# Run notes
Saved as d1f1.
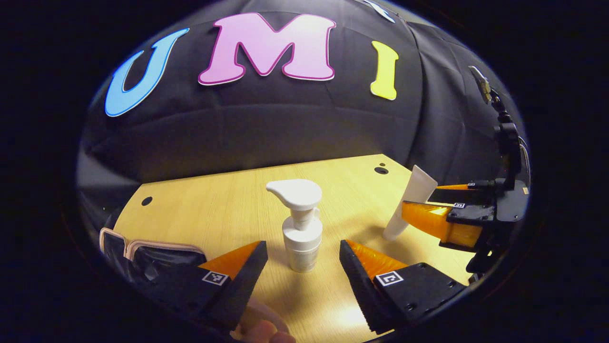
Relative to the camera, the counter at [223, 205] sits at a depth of 0.354 m.
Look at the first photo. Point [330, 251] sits 0.254 m from the camera.
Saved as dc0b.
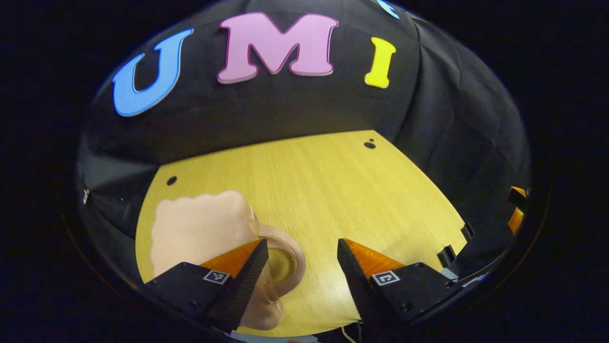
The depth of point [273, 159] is 0.526 m.
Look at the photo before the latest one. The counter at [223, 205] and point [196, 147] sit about 0.225 m from each other.
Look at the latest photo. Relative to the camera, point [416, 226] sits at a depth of 0.330 m.
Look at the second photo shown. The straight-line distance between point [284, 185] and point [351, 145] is 0.347 m.
